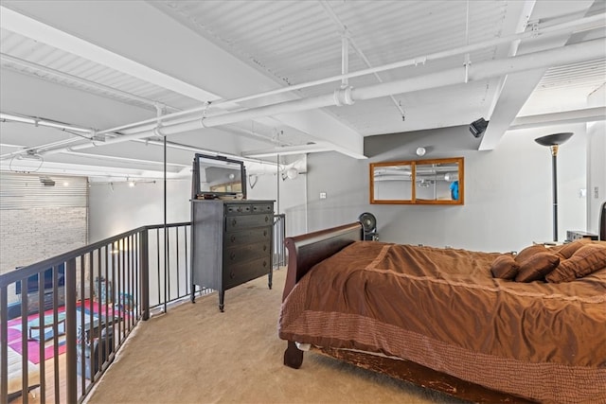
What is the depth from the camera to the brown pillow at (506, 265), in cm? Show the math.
Edge pixels: (490, 267), (518, 267)
Actual span across the line of sight: about 19.3 cm
Span in pixels = 518 - 490 = 28 px
Focal length: about 300 px
Distance from the camera = focal length * actual span / span in pixels = 300 * 19.3 / 28 = 206.8 cm
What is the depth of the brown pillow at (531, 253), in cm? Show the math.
Edge pixels: (514, 259), (545, 246)
Actual span across the line of sight: about 26.1 cm
Span in pixels = sqrt((545 - 514)^2 + (259 - 246)^2) = 34 px
Distance from the camera = focal length * actual span / span in pixels = 300 * 26.1 / 34 = 230.3 cm
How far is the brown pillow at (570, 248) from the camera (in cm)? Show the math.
Edge pixels: (561, 258), (587, 238)
Actual span across the line of sight: about 24.5 cm
Span in pixels = sqrt((587 - 561)^2 + (258 - 238)^2) = 33 px
Distance from the camera = focal length * actual span / span in pixels = 300 * 24.5 / 33 = 222.7 cm
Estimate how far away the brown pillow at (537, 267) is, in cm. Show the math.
Edge pixels: (517, 281), (553, 253)
Actual span across the line of sight: about 29.9 cm
Span in pixels = sqrt((553 - 517)^2 + (281 - 253)^2) = 46 px
Distance from the camera = focal length * actual span / span in pixels = 300 * 29.9 / 46 = 195.0 cm
